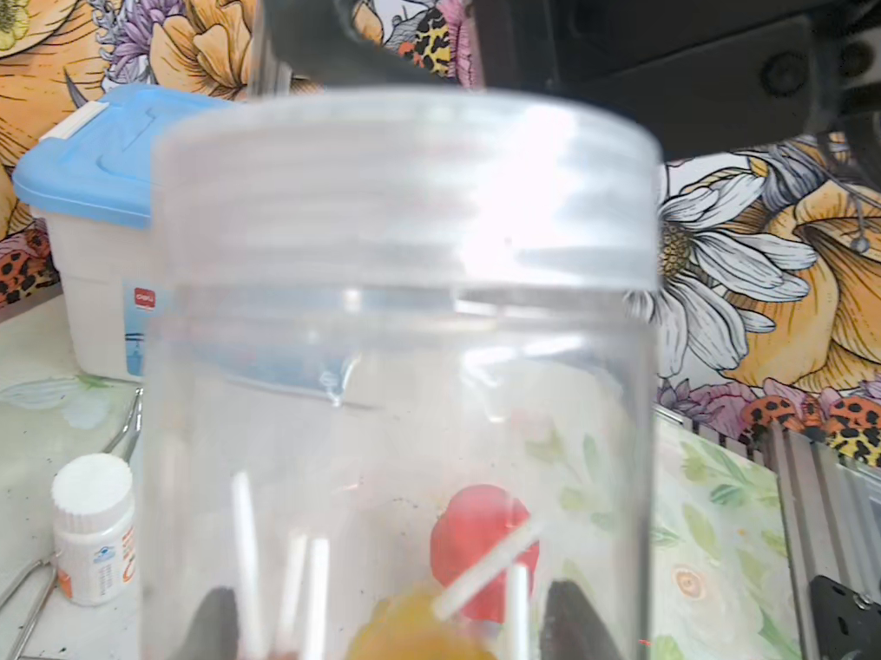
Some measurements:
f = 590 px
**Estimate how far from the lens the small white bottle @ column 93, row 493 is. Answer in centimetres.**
33.7

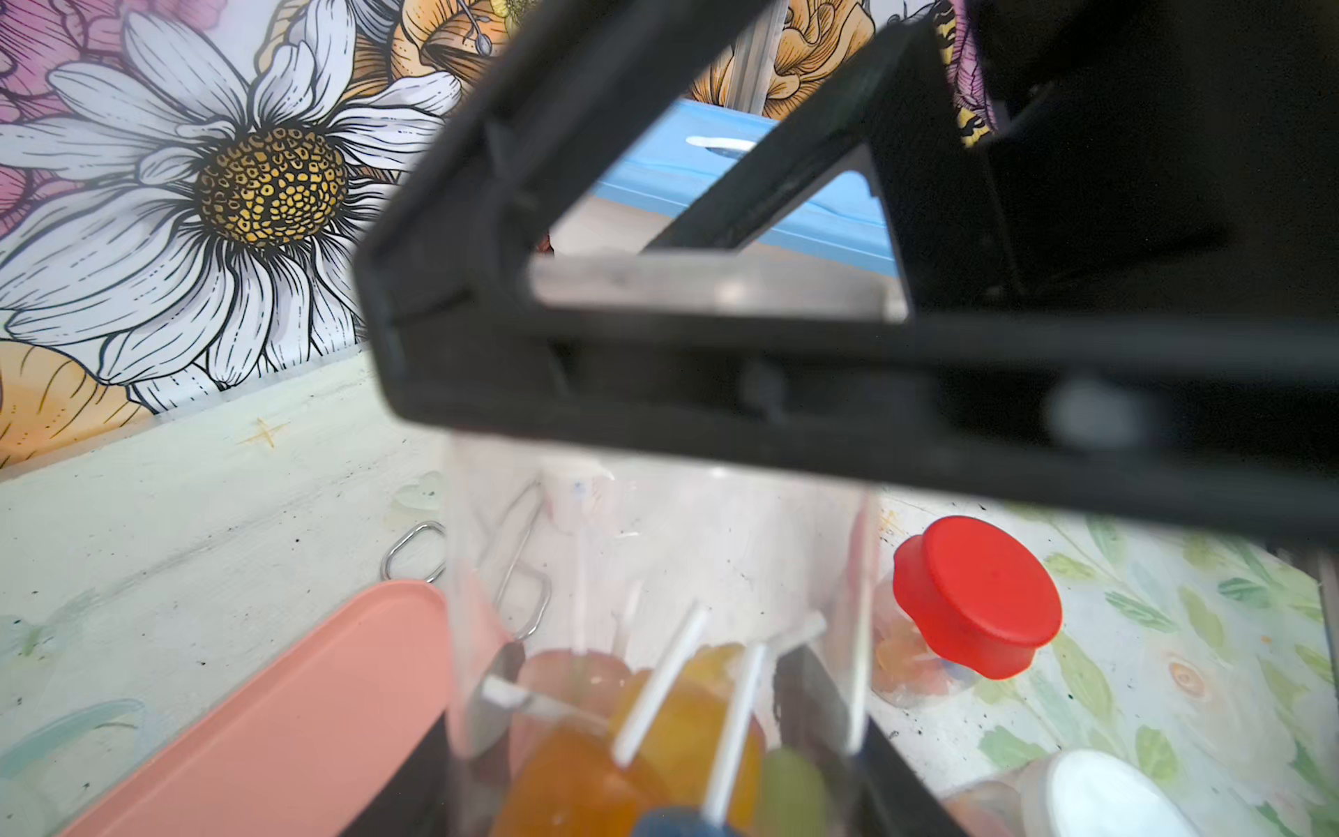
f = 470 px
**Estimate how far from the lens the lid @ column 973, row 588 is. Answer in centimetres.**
23.0

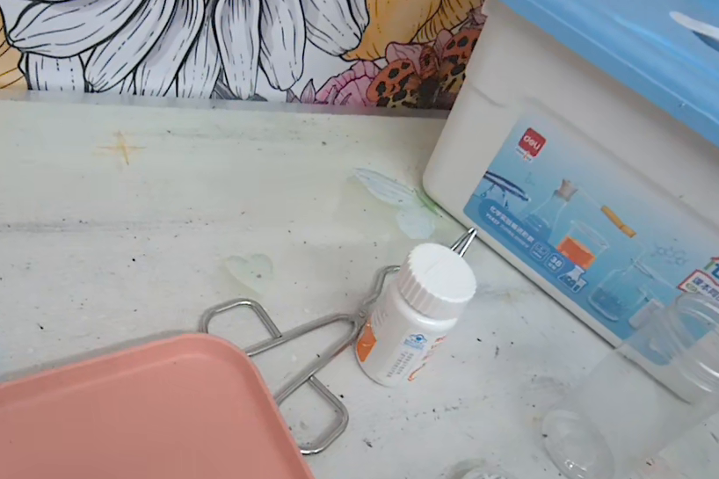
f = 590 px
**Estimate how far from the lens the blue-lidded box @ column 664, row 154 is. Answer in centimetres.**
37.4

